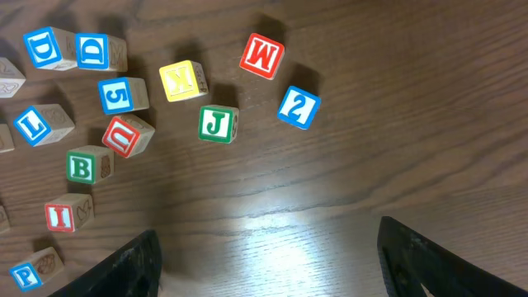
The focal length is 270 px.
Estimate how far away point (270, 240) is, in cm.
28.9
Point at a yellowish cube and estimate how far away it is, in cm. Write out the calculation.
Location: (182, 74)
Opposite edges: (163, 86), (203, 75)
Span in the image = √((203 - 163)² + (86 - 75)²) = 41 px
Actual span ≈ 3.8 cm
Distance = focal length · actual span / span in the image = 270 · 3.8 / 41 = 25.0 cm
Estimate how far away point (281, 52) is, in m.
0.220
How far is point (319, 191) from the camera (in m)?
0.273
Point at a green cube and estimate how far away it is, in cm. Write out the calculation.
Location: (219, 116)
Opposite edges: (200, 121), (237, 126)
Span in the image = √((237 - 200)² + (126 - 121)²) = 37 px
Actual span ≈ 3.3 cm
Distance = focal length · actual span / span in the image = 270 · 3.3 / 37 = 24.1 cm
